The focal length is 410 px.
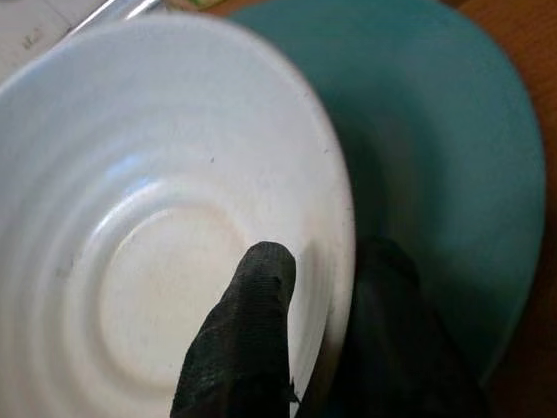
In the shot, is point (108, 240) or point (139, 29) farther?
point (108, 240)

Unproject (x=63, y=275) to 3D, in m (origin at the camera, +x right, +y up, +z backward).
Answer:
(-0.090, -0.028, -0.166)

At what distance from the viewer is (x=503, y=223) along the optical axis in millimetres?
106

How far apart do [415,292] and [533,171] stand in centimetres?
6.2

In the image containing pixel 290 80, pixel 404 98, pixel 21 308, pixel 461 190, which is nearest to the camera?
pixel 290 80

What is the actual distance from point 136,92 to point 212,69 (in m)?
0.039

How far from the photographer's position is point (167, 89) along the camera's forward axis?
146 mm

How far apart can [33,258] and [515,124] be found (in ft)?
0.596

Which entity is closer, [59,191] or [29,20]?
[59,191]

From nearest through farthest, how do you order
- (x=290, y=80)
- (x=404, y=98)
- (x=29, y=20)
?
(x=290, y=80) < (x=404, y=98) < (x=29, y=20)

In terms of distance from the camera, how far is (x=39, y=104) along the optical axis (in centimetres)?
15.2

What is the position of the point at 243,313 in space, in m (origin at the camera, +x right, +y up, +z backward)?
(-0.006, -0.018, -0.068)

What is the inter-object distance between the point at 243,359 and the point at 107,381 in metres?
0.108

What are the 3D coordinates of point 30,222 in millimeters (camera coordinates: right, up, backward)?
(-101, -6, -163)

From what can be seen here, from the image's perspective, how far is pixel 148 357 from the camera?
0.141m

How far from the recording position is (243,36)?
0.108 m

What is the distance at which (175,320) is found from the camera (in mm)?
142

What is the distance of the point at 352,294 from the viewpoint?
0.075m

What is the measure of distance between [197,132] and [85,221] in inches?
2.57

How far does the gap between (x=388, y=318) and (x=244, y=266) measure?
0.032 meters

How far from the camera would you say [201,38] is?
122 millimetres

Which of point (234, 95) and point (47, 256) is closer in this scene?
point (234, 95)

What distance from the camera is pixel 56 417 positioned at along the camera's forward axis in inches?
5.44
